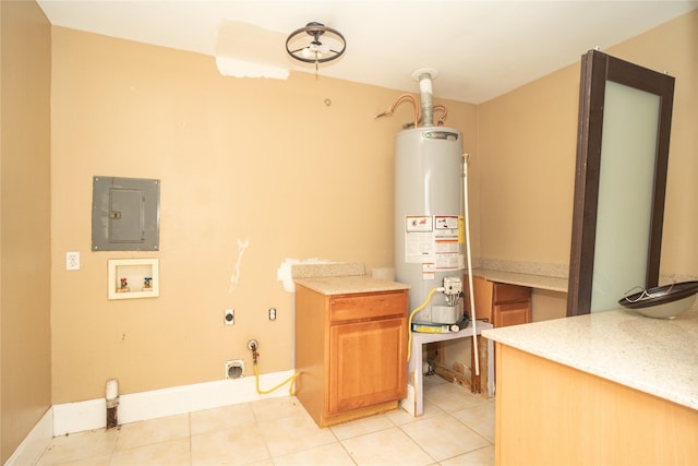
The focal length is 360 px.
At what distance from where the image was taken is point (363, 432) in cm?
210

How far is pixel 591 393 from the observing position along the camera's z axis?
3.32 ft

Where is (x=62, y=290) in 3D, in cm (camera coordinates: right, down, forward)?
(-168, 34, 211)

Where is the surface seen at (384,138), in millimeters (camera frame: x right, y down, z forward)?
(295, -788, 3000)

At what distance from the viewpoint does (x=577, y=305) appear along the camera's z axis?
1.48 m

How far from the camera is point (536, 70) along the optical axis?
9.00 ft

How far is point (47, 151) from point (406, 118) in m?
2.48

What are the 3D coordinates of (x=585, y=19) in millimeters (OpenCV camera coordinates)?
(1372, -1242, 2098)

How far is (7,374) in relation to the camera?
5.22ft

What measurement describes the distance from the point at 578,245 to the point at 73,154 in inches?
106

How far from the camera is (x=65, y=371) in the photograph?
2.11 m

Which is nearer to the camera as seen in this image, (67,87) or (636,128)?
(636,128)

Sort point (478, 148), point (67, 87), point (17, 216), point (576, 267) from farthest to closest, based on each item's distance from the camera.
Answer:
point (478, 148) > point (67, 87) > point (17, 216) > point (576, 267)

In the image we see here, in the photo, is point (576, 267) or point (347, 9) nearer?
point (576, 267)

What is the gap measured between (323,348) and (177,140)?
5.36 feet

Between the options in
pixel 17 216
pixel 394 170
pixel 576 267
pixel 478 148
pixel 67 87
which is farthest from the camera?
pixel 478 148

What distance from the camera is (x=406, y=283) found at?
2.52 m

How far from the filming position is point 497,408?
1277mm

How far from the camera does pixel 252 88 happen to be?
2.55 m

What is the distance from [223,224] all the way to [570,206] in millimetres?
2487

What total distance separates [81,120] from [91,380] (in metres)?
1.55

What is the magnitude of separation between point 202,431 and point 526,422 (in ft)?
5.90

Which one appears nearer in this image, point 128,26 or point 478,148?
point 128,26
